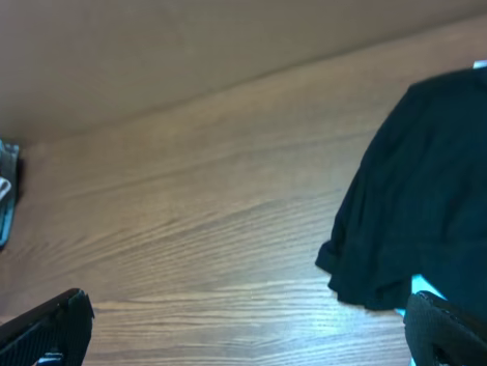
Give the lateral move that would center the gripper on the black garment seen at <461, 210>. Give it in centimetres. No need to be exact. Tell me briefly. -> My estimate is 25 cm right.
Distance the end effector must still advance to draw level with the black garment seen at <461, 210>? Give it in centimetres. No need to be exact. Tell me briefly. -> Still 27 cm.
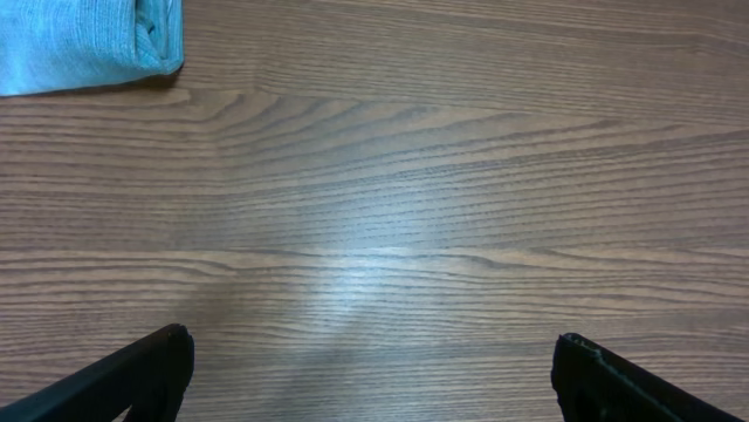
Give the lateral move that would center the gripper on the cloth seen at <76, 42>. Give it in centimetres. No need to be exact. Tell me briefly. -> My estimate is 18 cm left.
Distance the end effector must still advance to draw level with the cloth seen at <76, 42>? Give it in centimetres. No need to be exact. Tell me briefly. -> Still 18 cm.
